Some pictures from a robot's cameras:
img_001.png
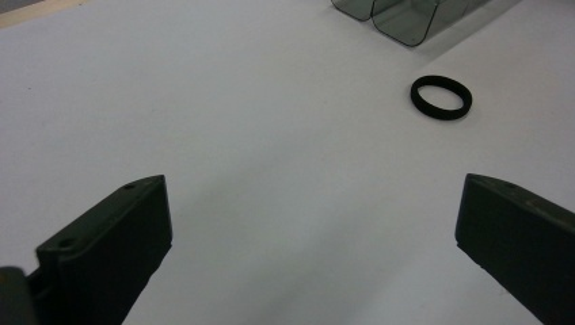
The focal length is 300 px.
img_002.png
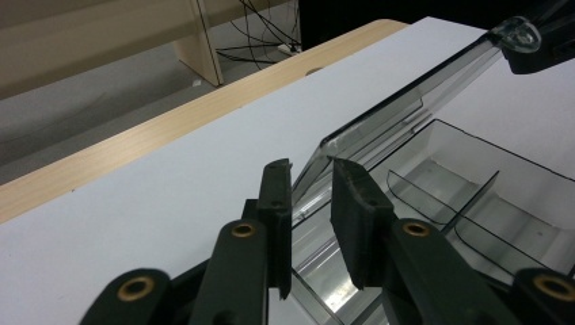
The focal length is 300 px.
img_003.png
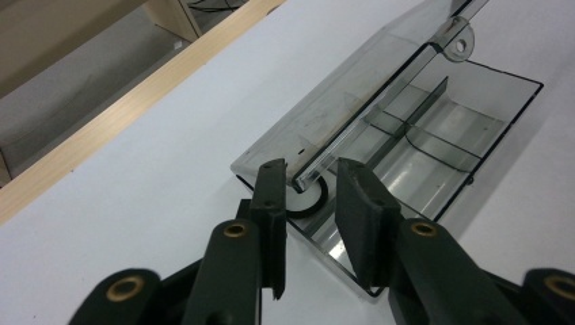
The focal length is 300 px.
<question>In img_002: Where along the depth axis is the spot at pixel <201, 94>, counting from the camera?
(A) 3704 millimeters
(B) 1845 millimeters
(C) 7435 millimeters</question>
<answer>B</answer>
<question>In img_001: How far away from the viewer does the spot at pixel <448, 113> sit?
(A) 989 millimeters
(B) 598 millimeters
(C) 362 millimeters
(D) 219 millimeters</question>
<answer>D</answer>
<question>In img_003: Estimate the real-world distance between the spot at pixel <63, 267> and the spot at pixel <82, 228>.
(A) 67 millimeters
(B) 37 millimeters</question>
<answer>B</answer>
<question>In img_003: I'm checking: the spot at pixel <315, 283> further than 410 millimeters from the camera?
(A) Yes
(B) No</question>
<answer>B</answer>
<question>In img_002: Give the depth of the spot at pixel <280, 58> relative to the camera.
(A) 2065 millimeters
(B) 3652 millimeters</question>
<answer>A</answer>
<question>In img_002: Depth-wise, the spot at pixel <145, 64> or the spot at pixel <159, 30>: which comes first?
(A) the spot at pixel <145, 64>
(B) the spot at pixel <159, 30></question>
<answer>B</answer>
